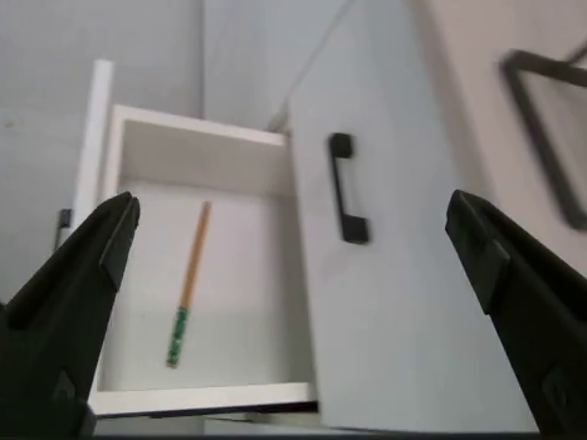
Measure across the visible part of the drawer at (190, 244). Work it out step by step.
Actual span: about 31.7 cm
Opposite edges: (180, 117), (203, 409)
Span in pixels = sqrt((203 - 180)^2 + (409 - 117)^2) = 293 px
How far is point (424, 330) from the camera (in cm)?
26.0
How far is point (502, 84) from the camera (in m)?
0.230
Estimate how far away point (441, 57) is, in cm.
23.9
